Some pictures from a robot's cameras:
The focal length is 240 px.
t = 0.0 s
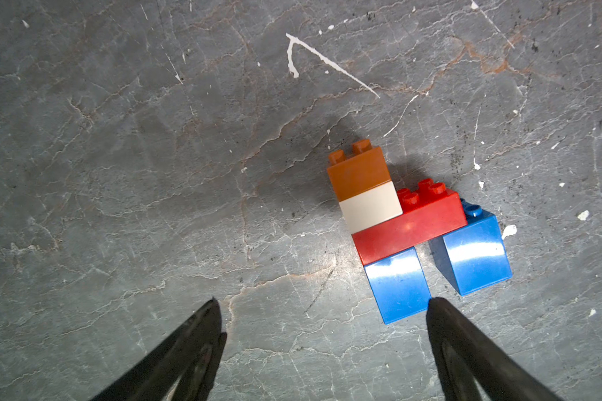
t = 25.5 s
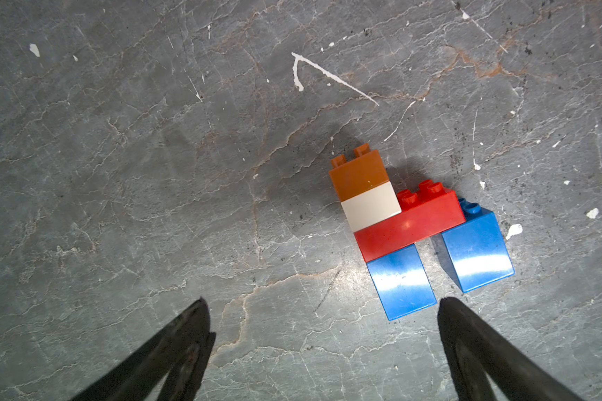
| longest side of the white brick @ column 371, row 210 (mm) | 31 |
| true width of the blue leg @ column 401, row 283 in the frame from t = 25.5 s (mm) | 31 |
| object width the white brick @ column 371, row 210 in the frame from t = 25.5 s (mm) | 19 |
